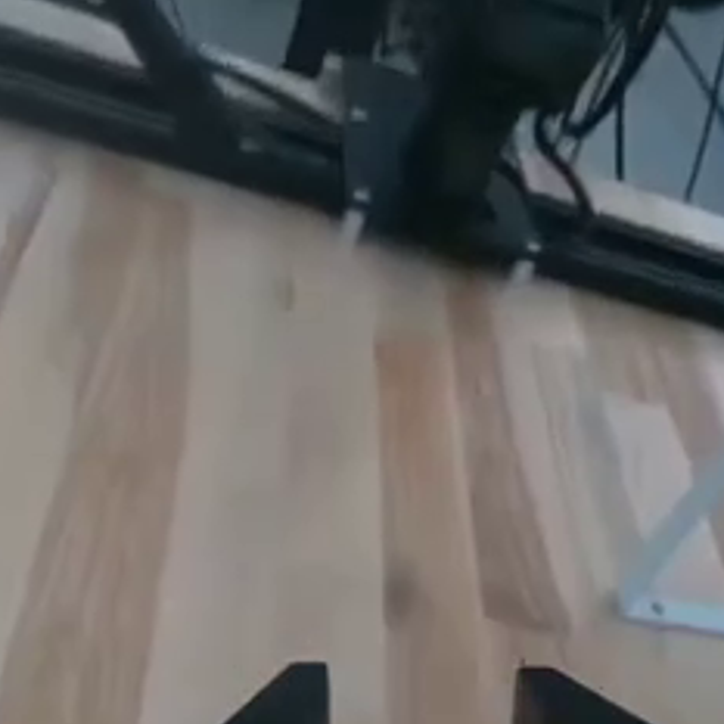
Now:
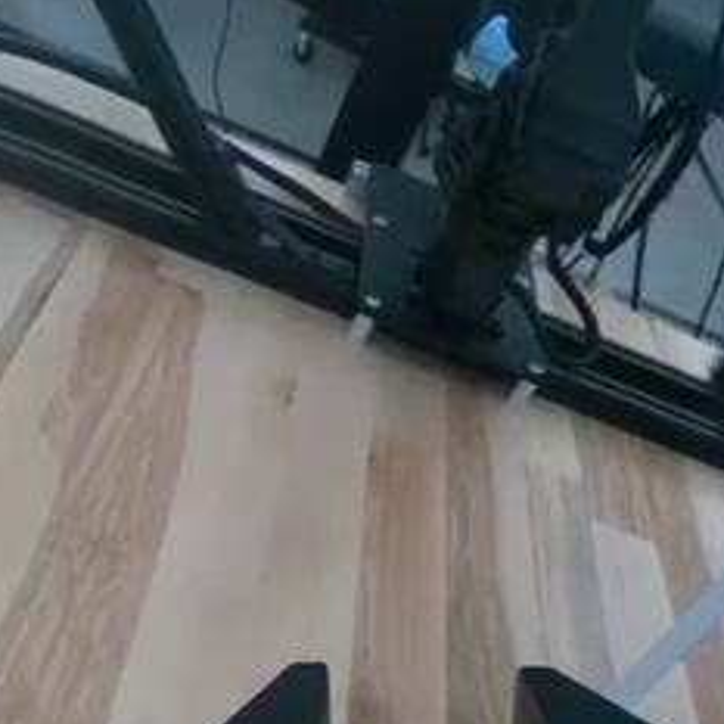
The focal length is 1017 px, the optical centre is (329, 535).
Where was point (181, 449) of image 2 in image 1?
[189, 361]
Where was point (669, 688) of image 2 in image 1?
[694, 542]
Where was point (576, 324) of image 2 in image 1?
[567, 200]
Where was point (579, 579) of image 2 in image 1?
[596, 452]
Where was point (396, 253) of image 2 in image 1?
[378, 145]
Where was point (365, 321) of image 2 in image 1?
[355, 217]
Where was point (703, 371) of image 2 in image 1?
[698, 235]
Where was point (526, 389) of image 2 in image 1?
[526, 269]
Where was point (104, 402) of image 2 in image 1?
[106, 322]
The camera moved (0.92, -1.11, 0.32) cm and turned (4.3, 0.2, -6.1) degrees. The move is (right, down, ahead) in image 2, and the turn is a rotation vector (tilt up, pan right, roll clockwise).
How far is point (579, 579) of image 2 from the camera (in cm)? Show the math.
Match in image 1: (596, 452)
Lens distortion: small
Corrected for the turn = (596, 452) rotated by (-4.3, -0.2, 6.1) degrees = (595, 557)
Disparity in y = 557 - 579 = -22 px
Pixels from centre = 557 - 535 = 22 px
Depth = (focal length * move down - pixels from centre * move ahead) / disparity = (1017 * (-1.11) - 22 * 0.32) / (-22) = (-1128.87 - 7.04) / (-22) = -1135.91 / (-22) = 51.6 cm
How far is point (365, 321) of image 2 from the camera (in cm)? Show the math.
Match in image 1: (355, 217)
Lens distortion: small
Corrected for the turn = (355, 217) rotated by (-4.3, -0.2, 6.1) degrees = (380, 303)
Disparity in y = 303 - 321 = -18 px
Pixels from centre = 303 - 535 = -232 px
Depth = (focal length * move down - pixels from centre * move ahead) / disparity = (1017 * (-1.11) - (-232) * 0.32) / (-18) = (-1128.87 - (-74.24)) / (-18) = -1054.63 / (-18) = 58.6 cm
